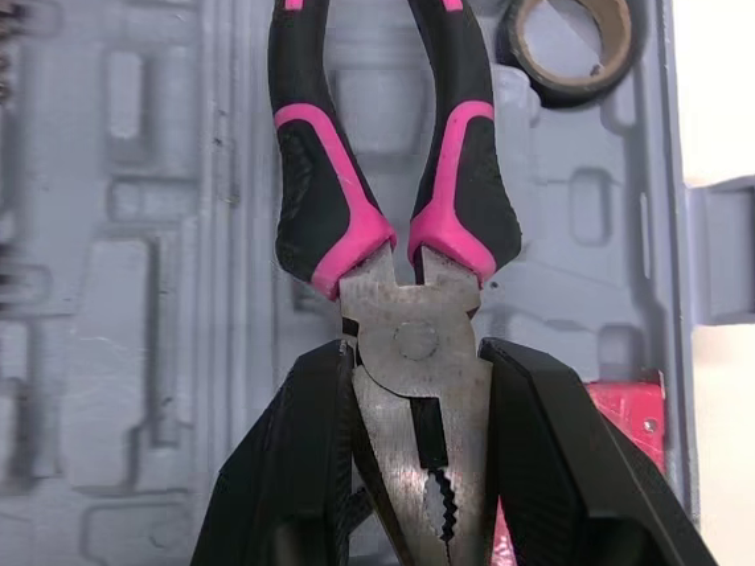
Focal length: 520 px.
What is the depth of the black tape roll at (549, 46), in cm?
16.6
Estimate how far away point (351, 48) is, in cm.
15.3
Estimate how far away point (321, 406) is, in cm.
7.2
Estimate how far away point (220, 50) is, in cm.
13.7
